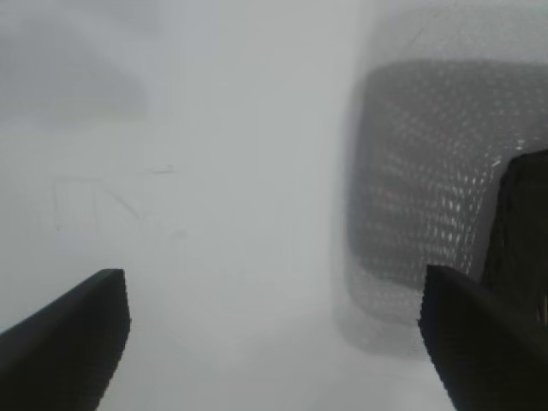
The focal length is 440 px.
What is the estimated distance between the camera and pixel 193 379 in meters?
0.065

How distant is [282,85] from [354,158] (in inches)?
2.63

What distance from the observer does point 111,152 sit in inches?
10.95

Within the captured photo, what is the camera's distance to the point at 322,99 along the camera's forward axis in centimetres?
27.8

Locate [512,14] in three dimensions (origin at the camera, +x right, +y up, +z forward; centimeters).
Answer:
(14.2, 11.0, 27.1)

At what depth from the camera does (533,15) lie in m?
0.273

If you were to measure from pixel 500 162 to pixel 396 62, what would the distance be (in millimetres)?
99

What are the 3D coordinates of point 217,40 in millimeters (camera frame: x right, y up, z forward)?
(-37, 92, 264)

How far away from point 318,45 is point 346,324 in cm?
21.5

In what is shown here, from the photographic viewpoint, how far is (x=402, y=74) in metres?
0.277

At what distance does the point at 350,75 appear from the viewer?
0.903 ft

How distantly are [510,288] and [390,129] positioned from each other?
11.9 centimetres

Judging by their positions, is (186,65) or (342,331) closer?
(342,331)

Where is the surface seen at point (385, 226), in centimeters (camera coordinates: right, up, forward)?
(7.3, -2.2, 30.5)

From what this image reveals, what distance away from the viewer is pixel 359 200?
11.76 inches

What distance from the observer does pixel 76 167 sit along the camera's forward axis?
27.9 centimetres

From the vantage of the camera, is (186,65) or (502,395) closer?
(502,395)

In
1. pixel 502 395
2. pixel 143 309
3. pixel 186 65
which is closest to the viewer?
pixel 502 395

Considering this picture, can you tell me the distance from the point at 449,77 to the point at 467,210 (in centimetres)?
9.1

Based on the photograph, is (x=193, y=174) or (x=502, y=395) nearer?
(x=502, y=395)

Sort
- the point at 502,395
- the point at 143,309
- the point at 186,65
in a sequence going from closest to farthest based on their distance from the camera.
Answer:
the point at 502,395 < the point at 186,65 < the point at 143,309

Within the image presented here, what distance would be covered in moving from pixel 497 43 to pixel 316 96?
11.7 centimetres

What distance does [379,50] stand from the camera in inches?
10.73
